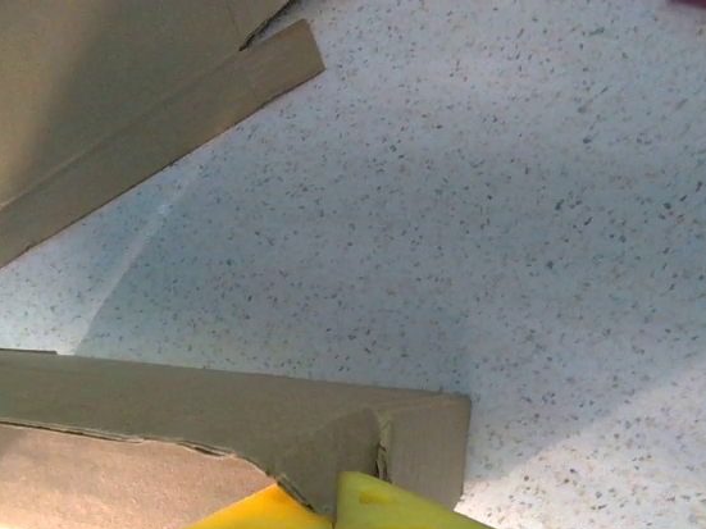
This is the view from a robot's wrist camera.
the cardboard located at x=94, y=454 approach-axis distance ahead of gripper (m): 0.02
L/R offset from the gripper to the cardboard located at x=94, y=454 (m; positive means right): -0.06
